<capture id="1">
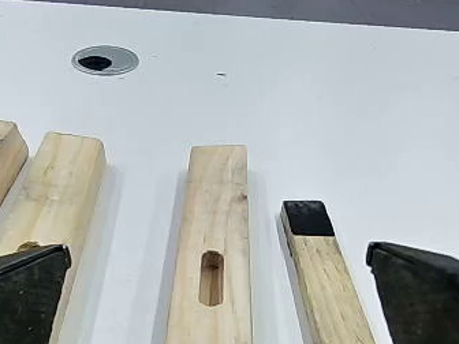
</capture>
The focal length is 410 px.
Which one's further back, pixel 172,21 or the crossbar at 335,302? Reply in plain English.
Of pixel 172,21 and the crossbar at 335,302, the one with the larger depth is pixel 172,21.

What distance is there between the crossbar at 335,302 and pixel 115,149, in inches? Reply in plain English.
A straight line from the crossbar at 335,302 to pixel 115,149 would be 7.1 in long.

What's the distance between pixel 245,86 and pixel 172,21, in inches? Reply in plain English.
A string stretched from pixel 245,86 to pixel 172,21 would measure 5.9 in.

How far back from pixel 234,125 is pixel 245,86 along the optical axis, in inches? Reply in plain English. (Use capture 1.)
Compared with pixel 234,125, pixel 245,86 is farther from the lens by 2.0 in.

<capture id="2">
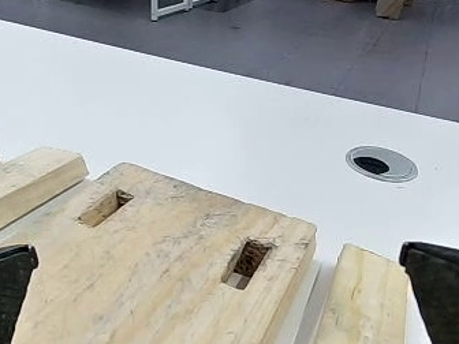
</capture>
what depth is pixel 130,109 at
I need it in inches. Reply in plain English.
From where the picture was taken, pixel 130,109 is about 16.2 in away.

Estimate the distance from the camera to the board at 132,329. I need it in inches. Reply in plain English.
The camera is separated from the board at 132,329 by 6.5 in.

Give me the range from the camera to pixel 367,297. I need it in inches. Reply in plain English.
From where the picture was taken, pixel 367,297 is about 7.8 in away.

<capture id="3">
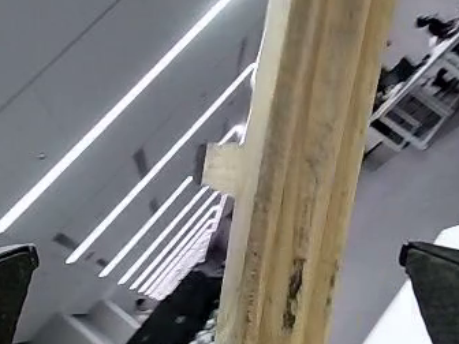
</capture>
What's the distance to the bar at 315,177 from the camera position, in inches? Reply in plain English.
The camera sees the bar at 315,177 at a depth of 5.1 in.

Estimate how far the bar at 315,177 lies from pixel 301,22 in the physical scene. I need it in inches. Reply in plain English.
The vector from pixel 301,22 to the bar at 315,177 has a length of 1.8 in.

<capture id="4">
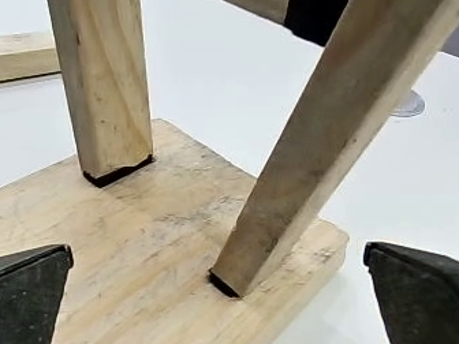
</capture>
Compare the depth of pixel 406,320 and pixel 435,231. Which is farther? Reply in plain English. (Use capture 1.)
Of pixel 406,320 and pixel 435,231, the one sitting further away is pixel 435,231.

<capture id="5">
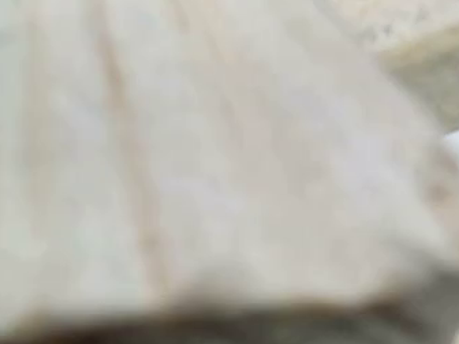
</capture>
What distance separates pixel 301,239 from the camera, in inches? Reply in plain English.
Along the camera's viewing axis, pixel 301,239 is 1.6 in out.

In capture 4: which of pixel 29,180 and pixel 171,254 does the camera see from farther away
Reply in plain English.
As for pixel 29,180 and pixel 171,254, the farther away is pixel 29,180.

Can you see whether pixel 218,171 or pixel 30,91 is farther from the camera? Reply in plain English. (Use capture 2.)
Seen from the camera, of pixel 218,171 and pixel 30,91 the further one is pixel 30,91.

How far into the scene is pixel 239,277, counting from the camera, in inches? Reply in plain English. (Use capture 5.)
Pixel 239,277 has a depth from the camera of 1.5 in.

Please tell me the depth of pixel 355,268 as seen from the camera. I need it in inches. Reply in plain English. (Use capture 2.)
The z-distance from the camera to pixel 355,268 is 8.5 in.

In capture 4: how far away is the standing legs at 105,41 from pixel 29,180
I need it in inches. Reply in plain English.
Measured point to point, pixel 29,180 and the standing legs at 105,41 are 3.1 in apart.

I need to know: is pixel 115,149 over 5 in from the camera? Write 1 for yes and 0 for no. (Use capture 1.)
1

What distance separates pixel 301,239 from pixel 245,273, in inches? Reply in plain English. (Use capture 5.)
Pixel 301,239 and pixel 245,273 sit about 0.3 in from each other.

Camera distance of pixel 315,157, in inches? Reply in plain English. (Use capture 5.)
Measured from the camera, pixel 315,157 is 1.7 in away.

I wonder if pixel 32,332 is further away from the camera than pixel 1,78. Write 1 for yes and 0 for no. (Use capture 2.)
0

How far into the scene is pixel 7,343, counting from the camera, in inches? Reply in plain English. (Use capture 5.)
Pixel 7,343 is at a depth of 1.4 in.

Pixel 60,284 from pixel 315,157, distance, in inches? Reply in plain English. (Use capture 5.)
Measured in 3D, the distance from pixel 60,284 to pixel 315,157 is 1.1 in.

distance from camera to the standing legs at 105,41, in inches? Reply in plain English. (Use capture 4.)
The camera's distance to the standing legs at 105,41 comes out to 7.3 in.

